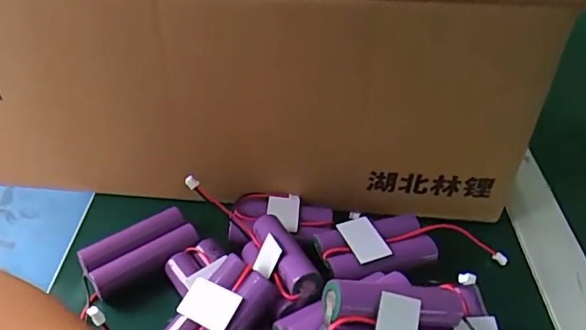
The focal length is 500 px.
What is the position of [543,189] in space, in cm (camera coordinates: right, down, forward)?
(19.4, 1.9, 38.5)

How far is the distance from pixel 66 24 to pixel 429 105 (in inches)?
8.52

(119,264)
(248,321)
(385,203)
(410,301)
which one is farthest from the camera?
(385,203)

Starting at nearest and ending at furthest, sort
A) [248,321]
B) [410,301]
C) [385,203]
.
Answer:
[410,301], [248,321], [385,203]

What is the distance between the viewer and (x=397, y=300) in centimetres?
21.8

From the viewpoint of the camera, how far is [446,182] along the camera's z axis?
1.049ft

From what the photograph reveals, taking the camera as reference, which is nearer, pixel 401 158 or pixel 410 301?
pixel 410 301

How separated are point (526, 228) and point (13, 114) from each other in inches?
13.82

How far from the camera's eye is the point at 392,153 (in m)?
0.35

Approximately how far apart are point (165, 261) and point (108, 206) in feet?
0.28

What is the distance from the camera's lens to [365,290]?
21.8 cm

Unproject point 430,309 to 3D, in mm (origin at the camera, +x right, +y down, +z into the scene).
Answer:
(64, 67, 232)

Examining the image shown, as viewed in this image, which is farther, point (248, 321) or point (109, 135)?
point (109, 135)

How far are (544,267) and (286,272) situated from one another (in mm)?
177

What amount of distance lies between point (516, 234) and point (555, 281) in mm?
41

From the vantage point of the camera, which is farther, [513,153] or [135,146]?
[135,146]

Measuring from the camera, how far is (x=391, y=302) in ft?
0.71

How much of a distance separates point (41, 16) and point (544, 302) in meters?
0.33

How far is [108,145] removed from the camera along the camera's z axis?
357 millimetres

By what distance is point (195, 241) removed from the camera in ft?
1.01

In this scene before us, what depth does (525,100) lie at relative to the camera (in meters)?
0.28

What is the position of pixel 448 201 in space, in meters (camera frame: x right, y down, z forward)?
(0.103, 0.024, 0.329)

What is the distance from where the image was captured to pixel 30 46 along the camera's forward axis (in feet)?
0.90
